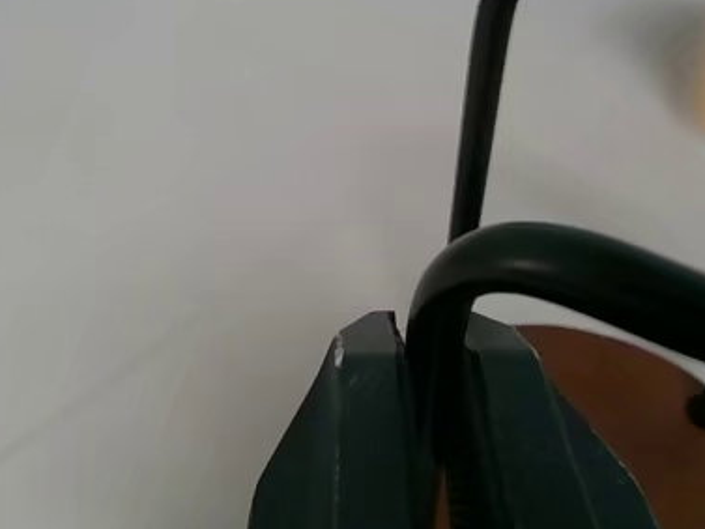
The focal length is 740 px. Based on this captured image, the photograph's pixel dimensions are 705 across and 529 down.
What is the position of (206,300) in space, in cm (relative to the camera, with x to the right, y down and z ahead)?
(-4.7, 1.1, 23.5)

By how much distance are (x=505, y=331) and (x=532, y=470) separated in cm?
2.2

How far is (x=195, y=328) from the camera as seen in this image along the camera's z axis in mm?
227

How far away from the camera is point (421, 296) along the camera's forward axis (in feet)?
0.24

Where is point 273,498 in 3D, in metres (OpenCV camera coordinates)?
(-0.007, 0.021, 0.066)

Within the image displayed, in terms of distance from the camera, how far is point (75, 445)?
20.3 centimetres

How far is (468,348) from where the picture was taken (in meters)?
0.08

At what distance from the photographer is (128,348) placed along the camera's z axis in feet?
0.73

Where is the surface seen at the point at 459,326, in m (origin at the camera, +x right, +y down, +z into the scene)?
(0.010, 0.006, 0.073)

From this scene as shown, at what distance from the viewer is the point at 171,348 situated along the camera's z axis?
0.22m

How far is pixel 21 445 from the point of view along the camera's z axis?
202 mm

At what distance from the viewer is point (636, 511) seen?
2.50 inches

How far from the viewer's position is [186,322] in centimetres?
22.9
